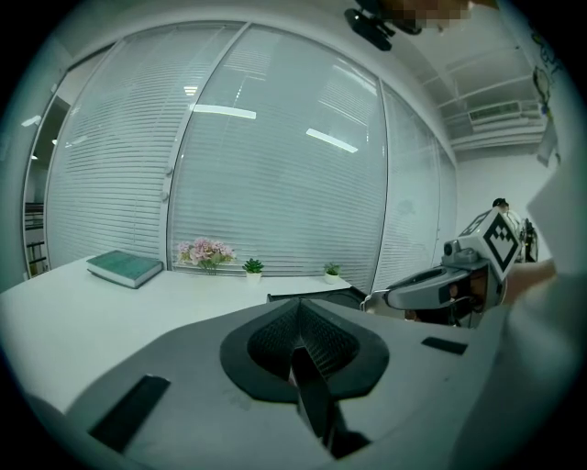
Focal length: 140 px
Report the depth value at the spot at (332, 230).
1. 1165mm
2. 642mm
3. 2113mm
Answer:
2. 642mm
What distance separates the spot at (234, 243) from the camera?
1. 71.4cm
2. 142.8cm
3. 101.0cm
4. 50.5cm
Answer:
4. 50.5cm
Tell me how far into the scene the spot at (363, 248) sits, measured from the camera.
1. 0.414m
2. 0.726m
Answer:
2. 0.726m
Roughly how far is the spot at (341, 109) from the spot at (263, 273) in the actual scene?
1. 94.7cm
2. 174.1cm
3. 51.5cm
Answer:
1. 94.7cm
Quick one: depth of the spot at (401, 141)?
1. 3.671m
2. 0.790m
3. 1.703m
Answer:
2. 0.790m
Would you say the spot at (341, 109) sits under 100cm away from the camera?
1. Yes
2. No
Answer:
1. Yes
